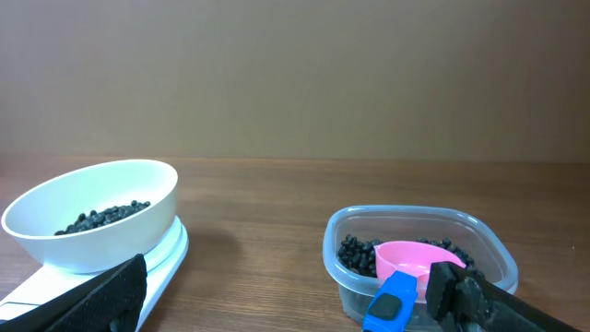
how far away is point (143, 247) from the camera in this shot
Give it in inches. 12.2
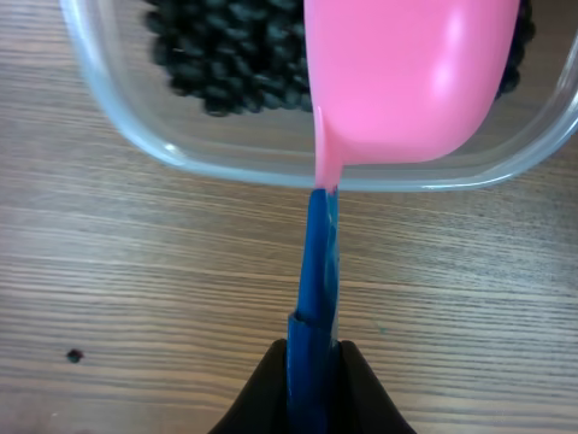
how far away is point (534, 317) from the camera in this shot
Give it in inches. 9.8
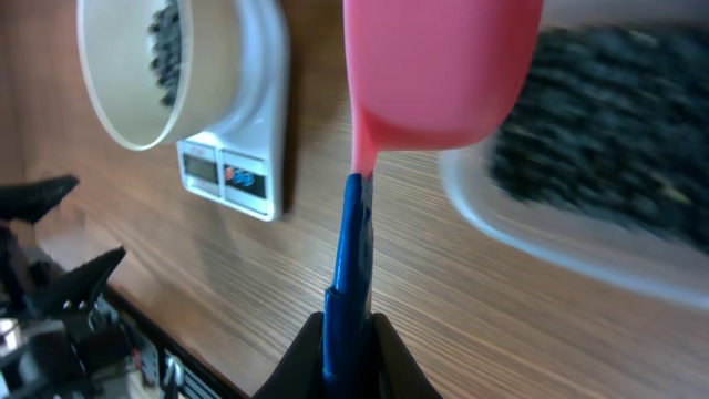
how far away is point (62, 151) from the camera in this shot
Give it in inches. 26.6
